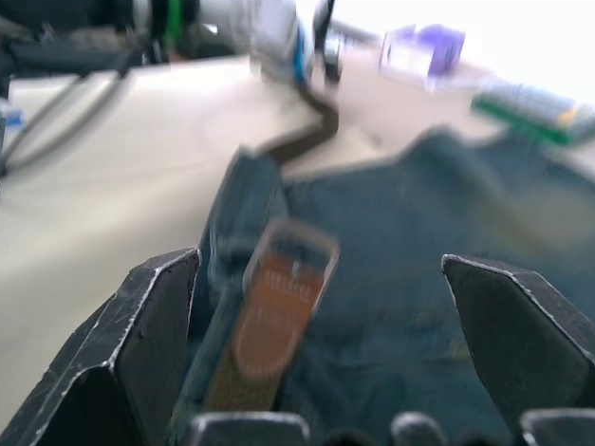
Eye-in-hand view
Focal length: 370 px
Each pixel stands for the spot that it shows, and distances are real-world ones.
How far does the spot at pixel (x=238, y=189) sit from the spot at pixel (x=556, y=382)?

About 0.230 m.

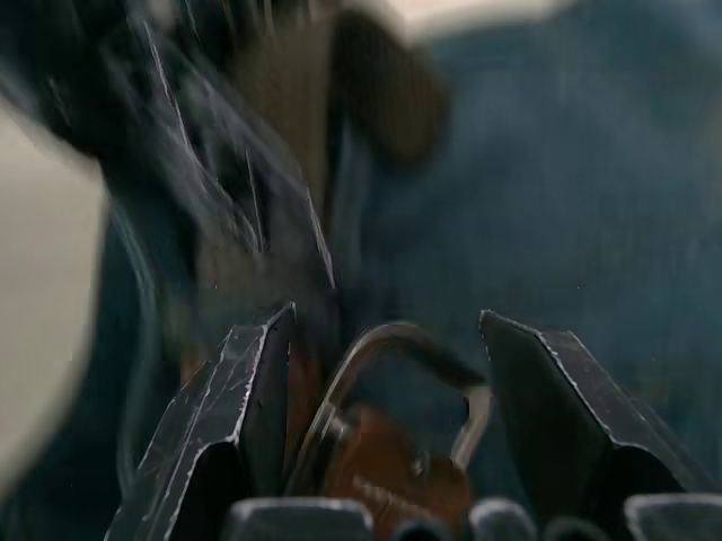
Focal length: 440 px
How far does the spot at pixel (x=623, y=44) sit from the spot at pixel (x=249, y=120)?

About 0.229 m.

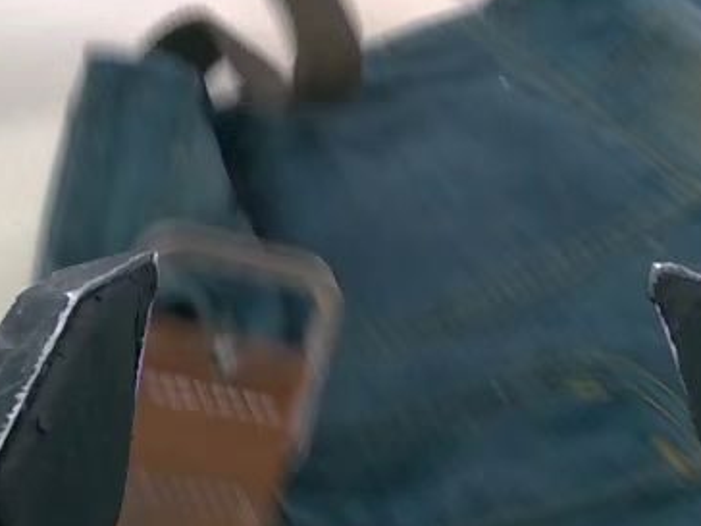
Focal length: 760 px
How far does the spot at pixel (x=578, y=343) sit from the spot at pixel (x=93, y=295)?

About 0.168 m.

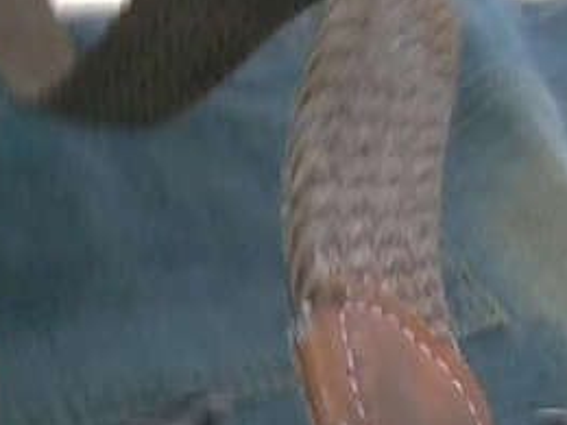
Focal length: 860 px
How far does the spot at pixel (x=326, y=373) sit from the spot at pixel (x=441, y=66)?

About 0.075 m.

